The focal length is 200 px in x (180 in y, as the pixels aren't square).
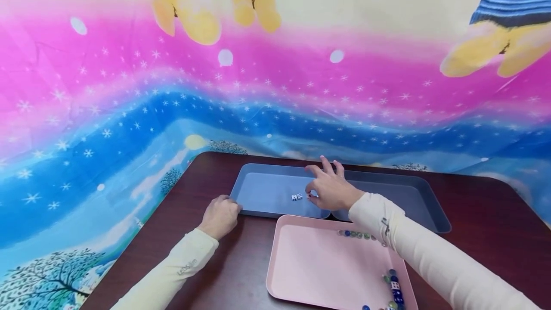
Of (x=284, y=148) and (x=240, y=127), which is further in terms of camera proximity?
(x=284, y=148)

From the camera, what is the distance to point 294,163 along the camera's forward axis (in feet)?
2.418

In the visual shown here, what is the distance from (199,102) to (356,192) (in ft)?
1.597

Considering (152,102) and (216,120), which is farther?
(216,120)

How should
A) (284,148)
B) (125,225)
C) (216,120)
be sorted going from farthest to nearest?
(284,148) > (216,120) > (125,225)

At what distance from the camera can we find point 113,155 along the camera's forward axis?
409mm

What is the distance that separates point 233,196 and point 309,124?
305 mm

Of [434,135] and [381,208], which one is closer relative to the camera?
[381,208]

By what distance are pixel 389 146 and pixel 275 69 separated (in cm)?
38.5

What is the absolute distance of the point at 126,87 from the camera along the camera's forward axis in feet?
1.460

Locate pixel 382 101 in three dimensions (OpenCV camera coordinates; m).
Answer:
(0.252, -0.136, 0.463)

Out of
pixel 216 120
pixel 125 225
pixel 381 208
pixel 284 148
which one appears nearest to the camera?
pixel 381 208

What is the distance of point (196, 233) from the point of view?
0.387 m

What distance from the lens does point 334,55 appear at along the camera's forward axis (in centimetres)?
41.9

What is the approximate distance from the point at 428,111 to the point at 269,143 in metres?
0.416

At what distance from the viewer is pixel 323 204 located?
394 mm

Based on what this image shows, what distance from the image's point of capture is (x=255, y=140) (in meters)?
0.643

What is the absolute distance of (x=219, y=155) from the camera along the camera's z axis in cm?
77.7

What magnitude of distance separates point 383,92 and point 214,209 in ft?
1.534

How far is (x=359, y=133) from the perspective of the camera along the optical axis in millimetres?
541

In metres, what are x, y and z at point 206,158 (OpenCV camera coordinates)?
(-0.243, 0.016, 0.750)

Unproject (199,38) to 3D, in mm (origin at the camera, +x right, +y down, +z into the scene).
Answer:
(-152, -271, 421)

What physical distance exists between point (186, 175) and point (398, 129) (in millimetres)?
648
